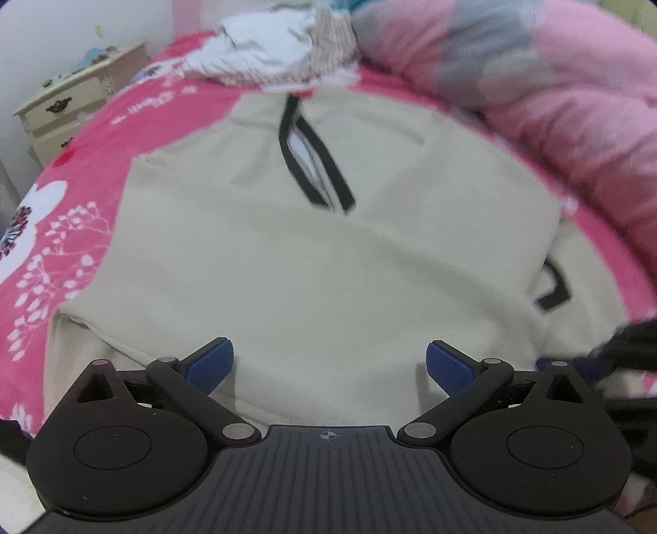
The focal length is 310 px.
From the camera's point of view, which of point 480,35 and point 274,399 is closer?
point 274,399

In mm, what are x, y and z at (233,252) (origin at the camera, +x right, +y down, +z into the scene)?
(-77, -14, 236)

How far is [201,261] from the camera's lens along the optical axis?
0.757 feet

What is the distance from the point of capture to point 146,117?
0.434 metres

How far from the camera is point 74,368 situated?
0.157m

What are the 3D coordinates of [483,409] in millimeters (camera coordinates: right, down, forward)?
(41, 37, 70)

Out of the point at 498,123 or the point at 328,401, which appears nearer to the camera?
the point at 328,401

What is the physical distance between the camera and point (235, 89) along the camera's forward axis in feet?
1.622

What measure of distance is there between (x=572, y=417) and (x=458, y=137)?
1.261 ft

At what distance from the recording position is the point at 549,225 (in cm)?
24.3

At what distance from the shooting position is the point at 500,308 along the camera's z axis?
19.7 centimetres

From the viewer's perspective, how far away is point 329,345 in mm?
190

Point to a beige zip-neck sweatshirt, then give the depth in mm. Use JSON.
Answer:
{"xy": [328, 254], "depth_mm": 230}

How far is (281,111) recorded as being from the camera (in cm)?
36.0

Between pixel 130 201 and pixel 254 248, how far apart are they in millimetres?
170

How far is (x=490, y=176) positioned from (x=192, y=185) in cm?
32.1

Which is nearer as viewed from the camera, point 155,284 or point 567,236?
point 155,284

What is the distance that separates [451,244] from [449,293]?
0.188 feet
